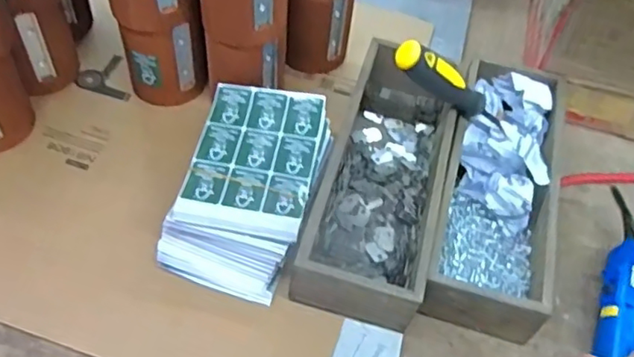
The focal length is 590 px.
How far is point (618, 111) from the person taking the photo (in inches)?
24.66

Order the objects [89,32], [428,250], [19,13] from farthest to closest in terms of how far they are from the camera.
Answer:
[89,32], [19,13], [428,250]

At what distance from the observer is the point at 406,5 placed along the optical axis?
75.8 centimetres

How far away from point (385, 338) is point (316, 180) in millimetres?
143

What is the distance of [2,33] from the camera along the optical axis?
0.49m

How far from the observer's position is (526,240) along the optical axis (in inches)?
21.06

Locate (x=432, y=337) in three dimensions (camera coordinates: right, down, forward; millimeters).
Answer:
(99, 135, 500)

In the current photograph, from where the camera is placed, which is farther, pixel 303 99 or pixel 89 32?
pixel 89 32

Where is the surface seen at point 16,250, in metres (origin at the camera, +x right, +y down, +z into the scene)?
(-0.262, 0.063, 0.511)

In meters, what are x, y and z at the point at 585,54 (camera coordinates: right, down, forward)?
(0.267, -0.124, 0.585)

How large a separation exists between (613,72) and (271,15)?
1.139 feet

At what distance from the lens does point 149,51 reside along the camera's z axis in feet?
1.82

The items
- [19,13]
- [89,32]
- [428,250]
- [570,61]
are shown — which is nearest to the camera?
[428,250]

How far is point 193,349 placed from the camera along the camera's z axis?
0.48 metres

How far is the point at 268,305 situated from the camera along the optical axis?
490 mm

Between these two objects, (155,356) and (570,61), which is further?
(570,61)

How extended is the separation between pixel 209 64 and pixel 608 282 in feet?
1.37

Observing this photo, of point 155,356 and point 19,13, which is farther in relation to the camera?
point 19,13

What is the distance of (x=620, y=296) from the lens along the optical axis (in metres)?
0.49

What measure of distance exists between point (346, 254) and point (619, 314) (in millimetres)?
230

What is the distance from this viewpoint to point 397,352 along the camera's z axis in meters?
0.48

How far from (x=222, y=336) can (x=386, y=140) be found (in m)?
0.25

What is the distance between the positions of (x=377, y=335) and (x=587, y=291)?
0.21 meters
